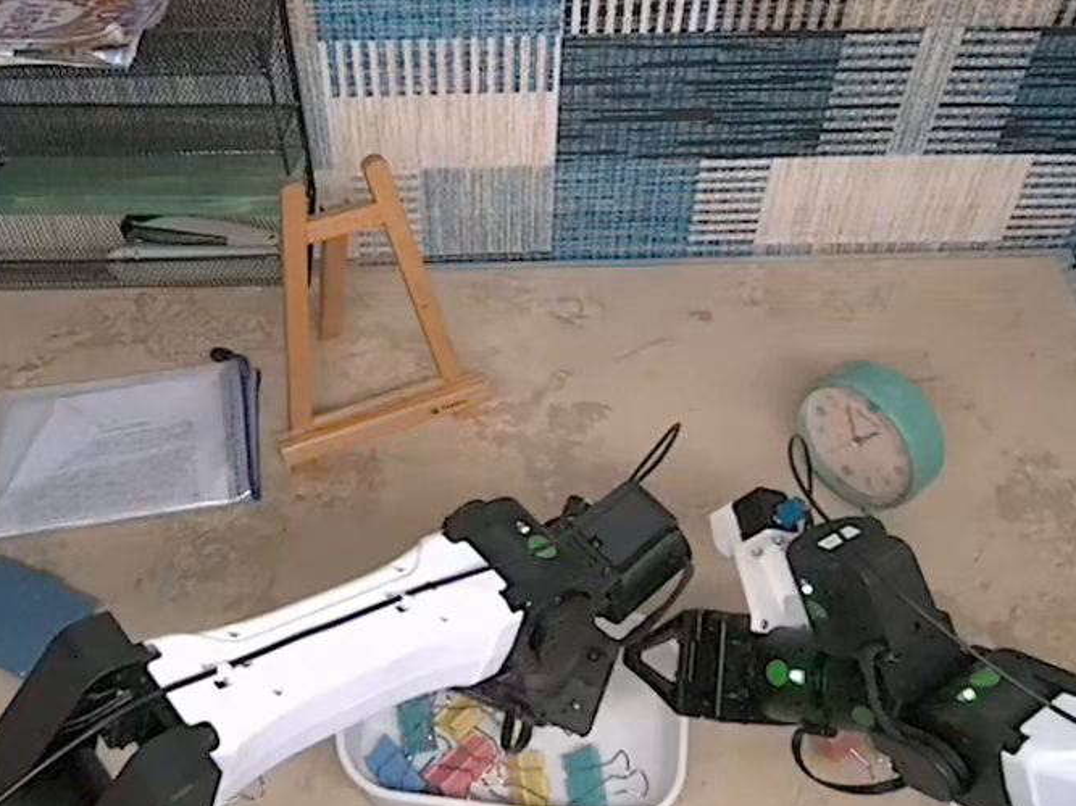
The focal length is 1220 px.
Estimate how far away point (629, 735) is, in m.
0.908
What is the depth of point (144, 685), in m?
0.491
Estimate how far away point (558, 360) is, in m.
1.161
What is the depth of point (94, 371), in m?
1.159
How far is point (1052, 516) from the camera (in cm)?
104.2
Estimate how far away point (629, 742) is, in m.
0.905
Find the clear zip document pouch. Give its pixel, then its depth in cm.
(75, 453), 108.4 cm
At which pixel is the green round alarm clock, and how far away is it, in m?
(871, 432), 0.990 m
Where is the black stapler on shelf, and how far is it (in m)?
(141, 234), 1.127 m
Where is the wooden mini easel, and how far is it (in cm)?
(308, 432), 104.3 cm
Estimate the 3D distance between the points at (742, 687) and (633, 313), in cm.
51.0
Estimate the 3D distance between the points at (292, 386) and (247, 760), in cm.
56.5
